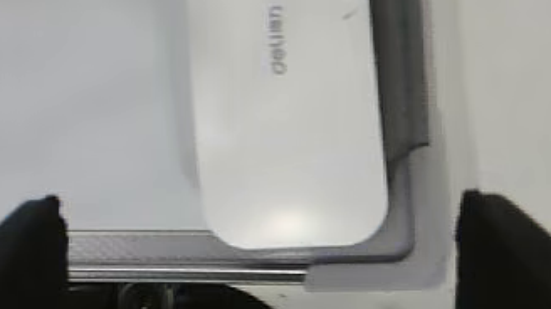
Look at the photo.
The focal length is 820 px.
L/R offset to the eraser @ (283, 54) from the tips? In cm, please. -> 1.2 cm right
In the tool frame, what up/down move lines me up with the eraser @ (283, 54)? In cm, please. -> 3.5 cm down
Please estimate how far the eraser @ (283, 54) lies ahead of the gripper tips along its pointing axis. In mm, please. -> 156 mm
